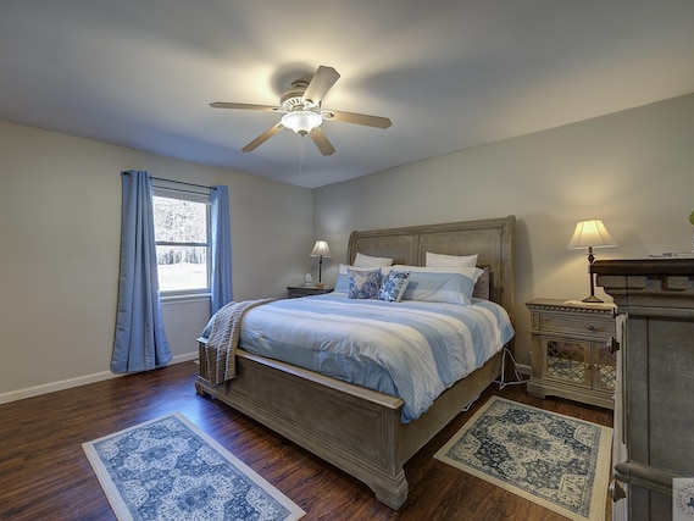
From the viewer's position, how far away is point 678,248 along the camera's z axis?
105 inches

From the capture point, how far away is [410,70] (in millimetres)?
2170

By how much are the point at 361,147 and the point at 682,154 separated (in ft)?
8.65

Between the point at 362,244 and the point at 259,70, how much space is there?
2.75 metres

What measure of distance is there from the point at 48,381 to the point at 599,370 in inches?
187

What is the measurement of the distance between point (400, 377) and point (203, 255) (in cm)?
332

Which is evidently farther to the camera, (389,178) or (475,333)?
(389,178)

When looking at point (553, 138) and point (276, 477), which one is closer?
point (276, 477)

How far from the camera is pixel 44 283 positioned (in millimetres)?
2884

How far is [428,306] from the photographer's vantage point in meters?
2.71

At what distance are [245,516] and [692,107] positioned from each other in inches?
160

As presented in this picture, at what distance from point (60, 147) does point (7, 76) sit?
1.03 m

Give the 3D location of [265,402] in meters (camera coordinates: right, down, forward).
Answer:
(-0.58, 0.99, 2.25)

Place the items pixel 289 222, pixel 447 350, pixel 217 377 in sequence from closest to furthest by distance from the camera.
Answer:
pixel 447 350
pixel 217 377
pixel 289 222

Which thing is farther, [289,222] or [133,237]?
[289,222]

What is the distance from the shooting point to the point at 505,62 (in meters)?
2.14

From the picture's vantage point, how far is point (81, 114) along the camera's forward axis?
2.60 m

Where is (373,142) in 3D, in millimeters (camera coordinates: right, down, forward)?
(272, -1235, 3416)

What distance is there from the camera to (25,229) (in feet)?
9.13

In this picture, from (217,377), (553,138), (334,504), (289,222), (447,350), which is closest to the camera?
(334,504)

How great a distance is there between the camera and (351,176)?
4729 mm

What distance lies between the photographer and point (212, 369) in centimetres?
262

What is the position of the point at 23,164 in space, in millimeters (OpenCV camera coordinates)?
(-2915, -867, 2780)
